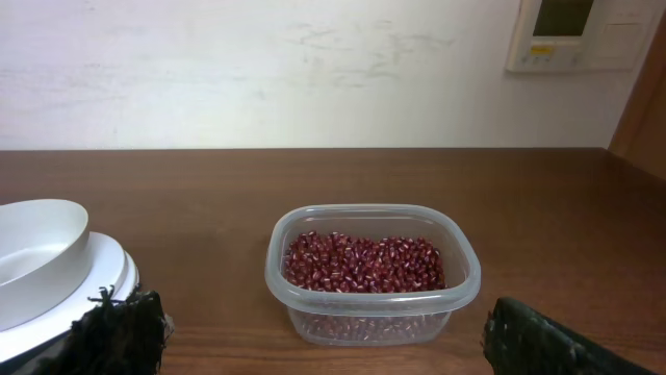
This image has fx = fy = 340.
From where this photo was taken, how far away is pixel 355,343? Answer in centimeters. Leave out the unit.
26
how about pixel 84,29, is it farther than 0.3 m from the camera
Yes.
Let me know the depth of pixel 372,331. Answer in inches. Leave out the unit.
10
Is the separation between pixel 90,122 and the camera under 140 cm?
Yes.
